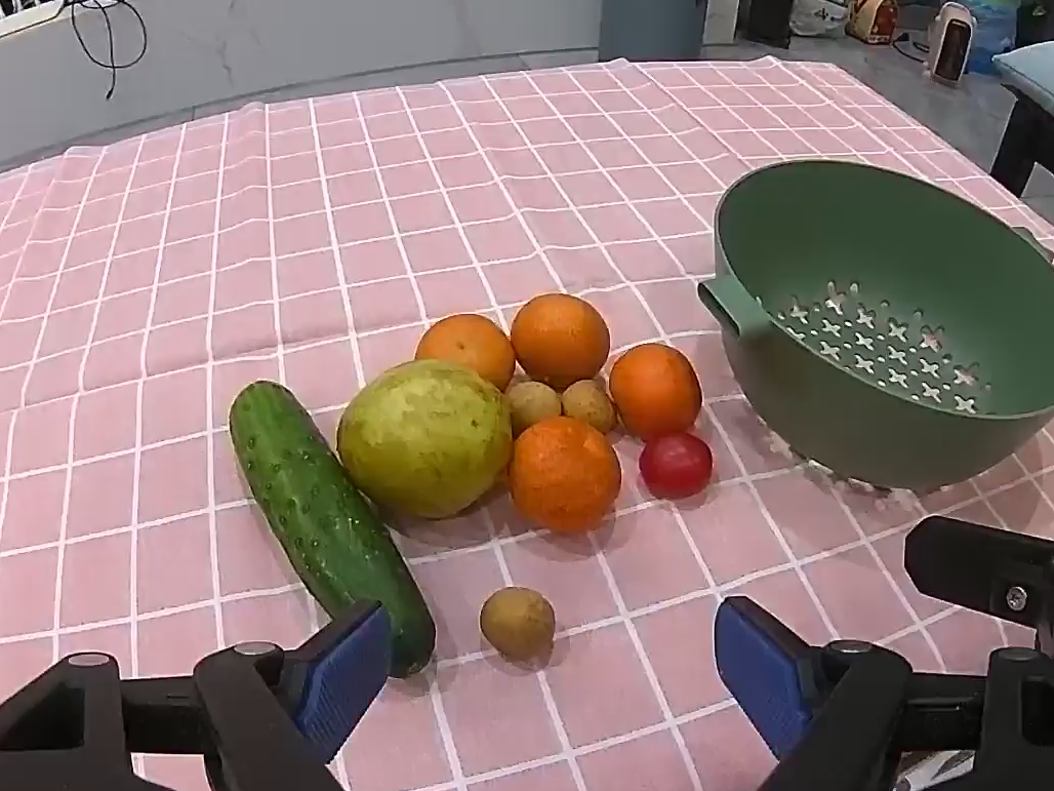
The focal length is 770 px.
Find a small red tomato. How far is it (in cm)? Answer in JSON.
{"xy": [675, 465], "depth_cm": 31.8}
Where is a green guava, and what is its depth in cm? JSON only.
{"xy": [427, 439], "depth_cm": 27.8}
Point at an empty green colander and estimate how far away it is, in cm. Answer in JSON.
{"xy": [903, 342], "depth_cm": 40.8}
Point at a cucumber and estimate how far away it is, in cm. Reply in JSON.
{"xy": [329, 528], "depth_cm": 26.9}
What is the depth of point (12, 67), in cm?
127.2
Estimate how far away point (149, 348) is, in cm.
38.0
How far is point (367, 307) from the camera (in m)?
0.408
